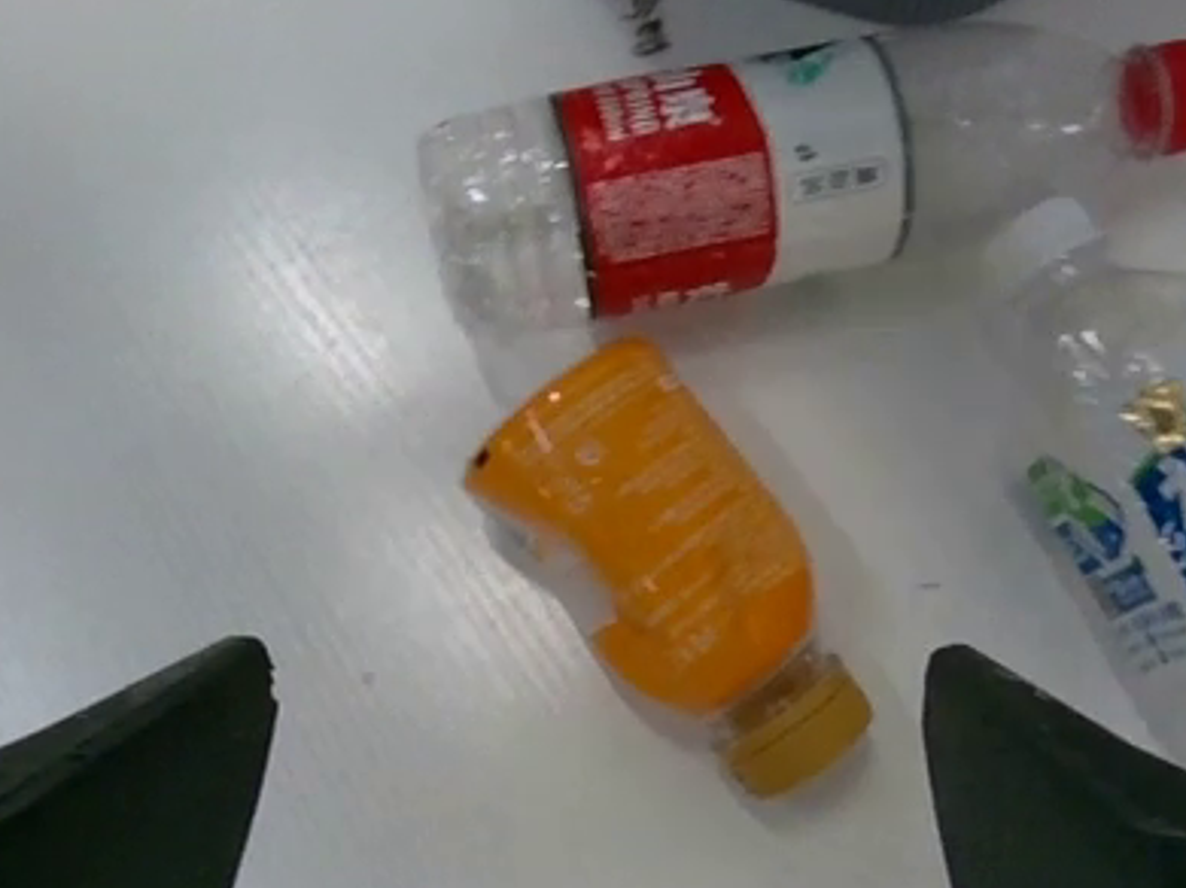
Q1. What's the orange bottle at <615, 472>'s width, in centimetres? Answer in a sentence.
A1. The real-world width of the orange bottle at <615, 472> is close to 5.9 cm.

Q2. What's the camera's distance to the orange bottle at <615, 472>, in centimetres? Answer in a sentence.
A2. The camera sees the orange bottle at <615, 472> at a depth of 28.5 cm.

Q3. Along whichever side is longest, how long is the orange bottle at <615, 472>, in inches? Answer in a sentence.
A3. The real-world length of the orange bottle at <615, 472> comes to approximately 4.6 in.

